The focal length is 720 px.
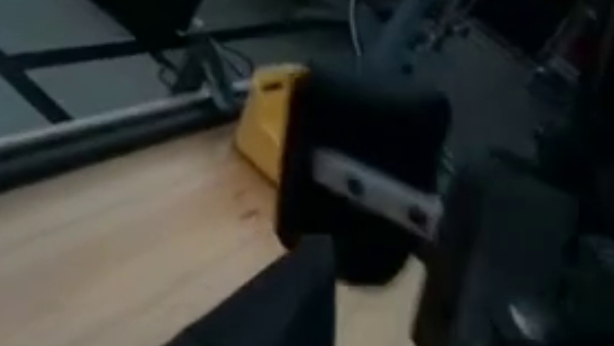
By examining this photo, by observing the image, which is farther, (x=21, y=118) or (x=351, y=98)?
(x=21, y=118)

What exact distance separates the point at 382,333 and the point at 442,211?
12.80 inches

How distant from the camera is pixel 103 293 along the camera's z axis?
40.2 cm

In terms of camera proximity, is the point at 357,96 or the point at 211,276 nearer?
the point at 357,96

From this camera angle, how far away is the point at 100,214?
0.448 m

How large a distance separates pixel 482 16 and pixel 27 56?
7.624 feet

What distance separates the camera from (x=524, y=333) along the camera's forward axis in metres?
0.106

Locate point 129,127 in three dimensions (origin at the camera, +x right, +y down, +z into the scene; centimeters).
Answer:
(-12.0, -3.2, 50.8)

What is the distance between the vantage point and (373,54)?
9.673 feet

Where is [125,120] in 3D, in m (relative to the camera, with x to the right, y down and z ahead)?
(-0.122, -0.036, 0.506)

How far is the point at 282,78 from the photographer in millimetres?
595

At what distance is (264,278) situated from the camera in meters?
0.092

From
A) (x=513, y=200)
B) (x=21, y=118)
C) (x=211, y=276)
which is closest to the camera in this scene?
(x=513, y=200)

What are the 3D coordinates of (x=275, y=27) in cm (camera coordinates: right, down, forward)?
(-12.0, -60.1, 297.6)

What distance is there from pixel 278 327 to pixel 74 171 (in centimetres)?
41.4

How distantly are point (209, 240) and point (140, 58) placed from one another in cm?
195.0

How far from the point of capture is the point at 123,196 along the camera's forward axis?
1.537 ft

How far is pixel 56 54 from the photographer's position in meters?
2.125

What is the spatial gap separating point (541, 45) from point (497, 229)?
11.862 feet

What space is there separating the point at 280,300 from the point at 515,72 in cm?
381.7

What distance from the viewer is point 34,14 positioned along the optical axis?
223.6 centimetres

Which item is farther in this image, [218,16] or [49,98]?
[218,16]

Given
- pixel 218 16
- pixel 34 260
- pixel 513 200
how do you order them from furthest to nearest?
pixel 218 16 → pixel 34 260 → pixel 513 200
